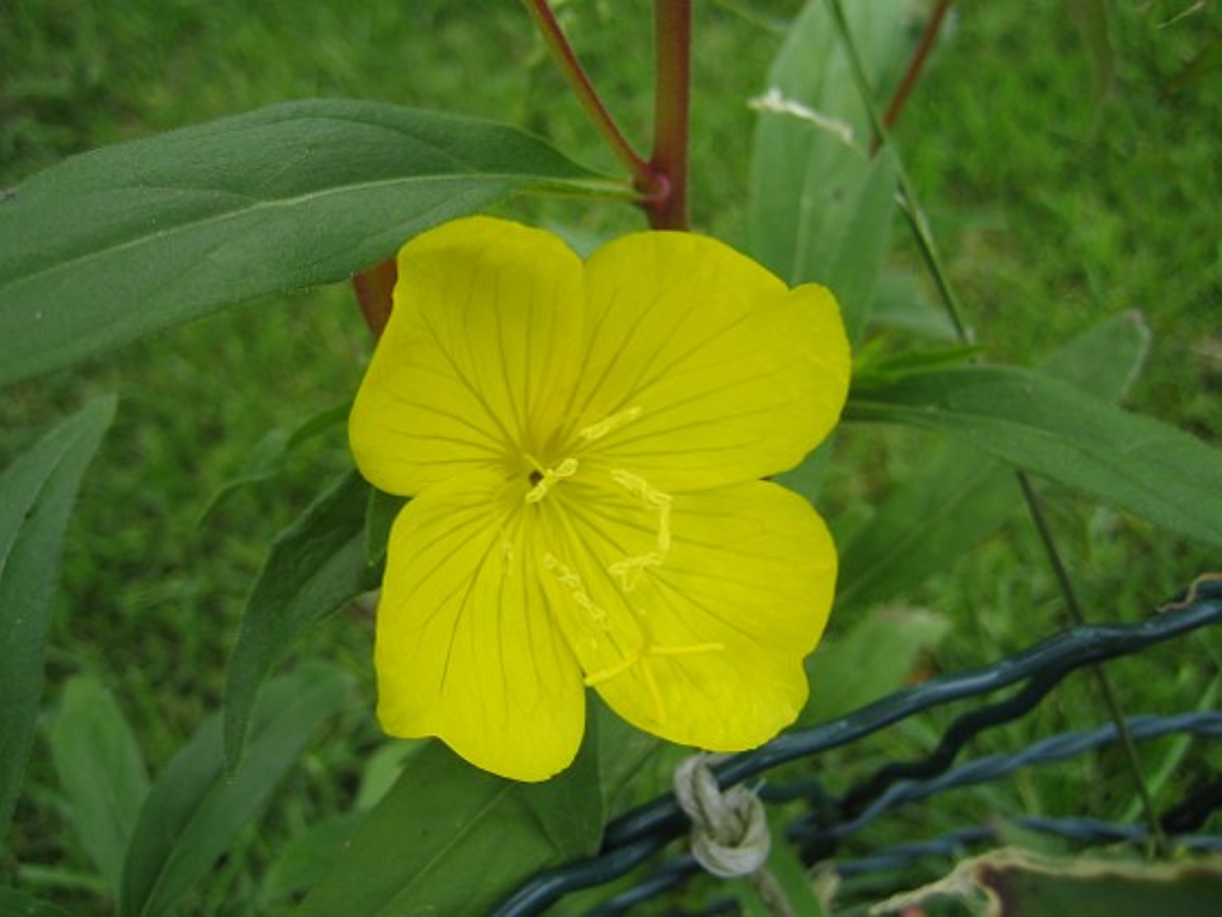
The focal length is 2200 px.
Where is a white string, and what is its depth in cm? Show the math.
Pixel: (721, 822)
Edge pixels: (684, 760), (753, 872)
Apparent size = √((753 − 684)² + (872 − 760)²) = 132 px
Actual size ≈ 1.3 cm
Depth = focal length × actual size ÷ apparent size = 2200 × 1.3 ÷ 132 = 21.7 cm
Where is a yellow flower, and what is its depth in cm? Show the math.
Pixel: (594, 490)
Edge pixels: (559, 769), (607, 245)
Apparent size = √((607 − 559)² + (769 − 245)²) = 526 px
Actual size ≈ 4.8 cm
Depth = focal length × actual size ÷ apparent size = 2200 × 4.8 ÷ 526 = 20.1 cm
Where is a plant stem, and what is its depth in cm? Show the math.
Pixel: (1096, 669)
Edge pixels: (1022, 472), (1166, 852)
Apparent size = √((1166 − 1022)² + (852 − 472)²) = 406 px
Actual size ≈ 4.4 cm
Depth = focal length × actual size ÷ apparent size = 2200 × 4.4 ÷ 406 = 23.8 cm
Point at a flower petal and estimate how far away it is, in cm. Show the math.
Pixel: (474, 634)
Edge pixels: (435, 487), (513, 778)
Apparent size = √((513 − 435)² + (778 − 487)²) = 301 px
Actual size ≈ 2.7 cm
Depth = focal length × actual size ÷ apparent size = 2200 × 2.7 ÷ 301 = 19.7 cm
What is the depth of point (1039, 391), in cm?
21.7
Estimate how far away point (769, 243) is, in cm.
25.8
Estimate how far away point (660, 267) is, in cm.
19.4
